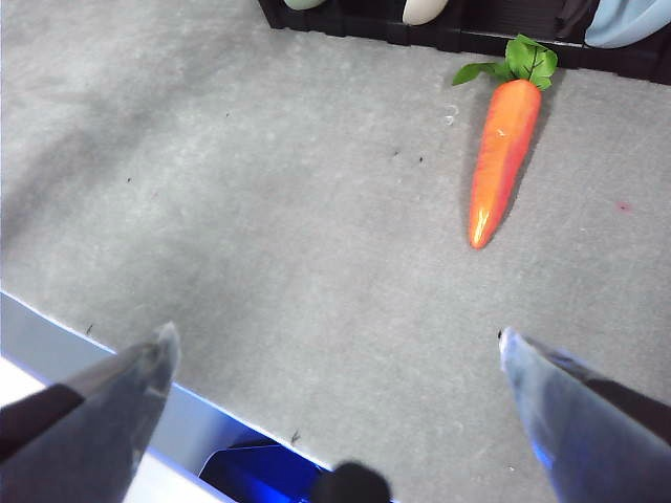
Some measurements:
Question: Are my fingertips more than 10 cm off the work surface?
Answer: Yes.

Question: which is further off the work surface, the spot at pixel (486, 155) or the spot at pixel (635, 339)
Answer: It's the spot at pixel (486, 155).

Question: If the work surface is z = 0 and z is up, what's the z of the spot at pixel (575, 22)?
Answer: It's 2.6 cm up.

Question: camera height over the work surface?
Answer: The camera is at 34.5 cm.

